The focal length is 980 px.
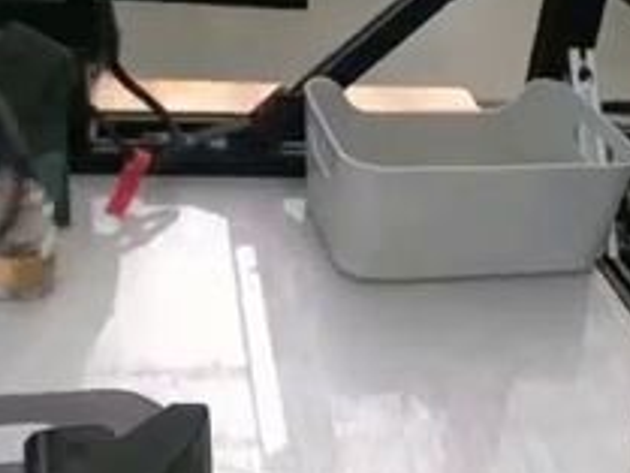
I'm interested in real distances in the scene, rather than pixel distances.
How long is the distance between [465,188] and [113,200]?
233 millimetres

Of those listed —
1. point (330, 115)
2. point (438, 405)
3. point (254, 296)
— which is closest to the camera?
point (438, 405)

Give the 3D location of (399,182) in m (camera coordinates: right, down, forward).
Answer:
(0.048, -0.031, 0.558)

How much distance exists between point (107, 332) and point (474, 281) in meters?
0.230

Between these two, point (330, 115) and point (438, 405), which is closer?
point (438, 405)

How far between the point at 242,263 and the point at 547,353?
191 millimetres

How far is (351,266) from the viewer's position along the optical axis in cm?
59.4

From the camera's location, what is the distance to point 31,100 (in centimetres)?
47.6

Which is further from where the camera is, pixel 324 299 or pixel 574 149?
pixel 574 149

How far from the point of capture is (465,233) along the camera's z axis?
1.934 ft

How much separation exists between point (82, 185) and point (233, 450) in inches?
10.73

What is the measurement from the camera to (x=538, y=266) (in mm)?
619

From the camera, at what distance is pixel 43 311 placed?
0.543 metres

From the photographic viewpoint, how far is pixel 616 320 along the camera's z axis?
589mm

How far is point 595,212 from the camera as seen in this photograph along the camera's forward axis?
60.5 centimetres

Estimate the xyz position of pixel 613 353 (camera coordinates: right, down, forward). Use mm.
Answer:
(173, 68, 561)

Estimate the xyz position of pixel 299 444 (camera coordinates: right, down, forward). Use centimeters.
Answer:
(-0.7, 10.1, 47.1)

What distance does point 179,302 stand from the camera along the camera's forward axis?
565mm

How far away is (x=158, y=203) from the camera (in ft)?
2.162

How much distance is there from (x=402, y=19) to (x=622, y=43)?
300.4 centimetres

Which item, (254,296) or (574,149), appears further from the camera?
(574,149)

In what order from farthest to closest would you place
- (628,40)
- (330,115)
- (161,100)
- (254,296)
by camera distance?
(628,40), (161,100), (330,115), (254,296)

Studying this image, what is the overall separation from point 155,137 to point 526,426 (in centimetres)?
34.7
